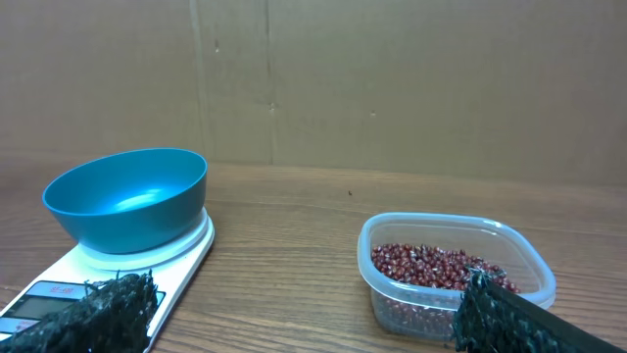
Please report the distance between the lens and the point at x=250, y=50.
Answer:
Roughly 57.1 centimeters from the viewpoint.
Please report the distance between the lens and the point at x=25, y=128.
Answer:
Roughly 70.5 centimeters from the viewpoint.
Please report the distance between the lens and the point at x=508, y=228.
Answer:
Roughly 31.6 centimeters from the viewpoint.
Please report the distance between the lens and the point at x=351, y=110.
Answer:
Roughly 58.5 centimeters from the viewpoint.
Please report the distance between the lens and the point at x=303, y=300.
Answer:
Roughly 32.8 centimeters from the viewpoint.
